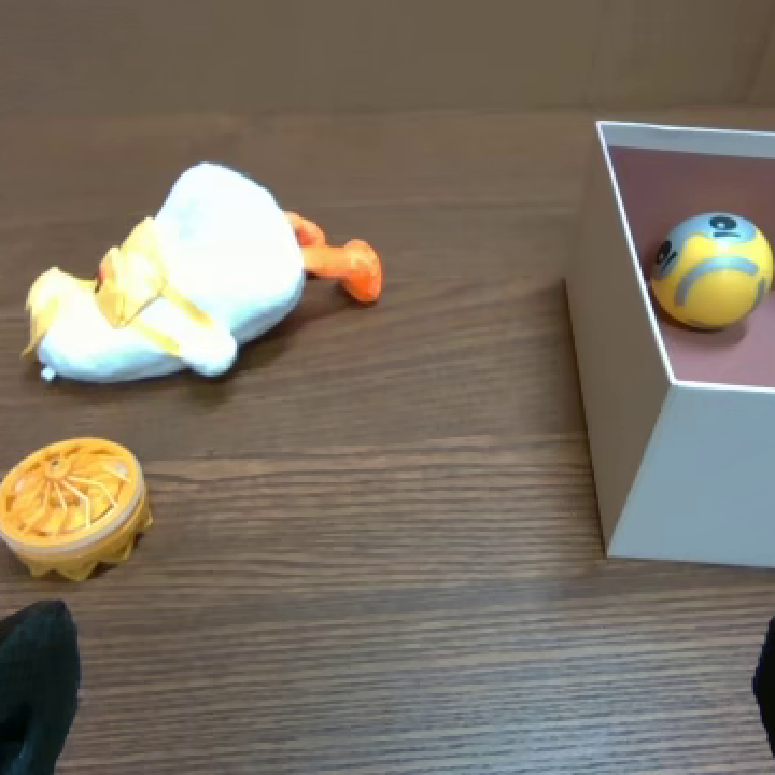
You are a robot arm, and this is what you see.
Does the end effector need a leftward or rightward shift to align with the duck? left
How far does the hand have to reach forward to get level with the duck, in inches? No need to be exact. 9
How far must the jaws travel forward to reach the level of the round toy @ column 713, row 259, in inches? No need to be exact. 10
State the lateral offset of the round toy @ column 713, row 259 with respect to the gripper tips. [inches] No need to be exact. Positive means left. -5
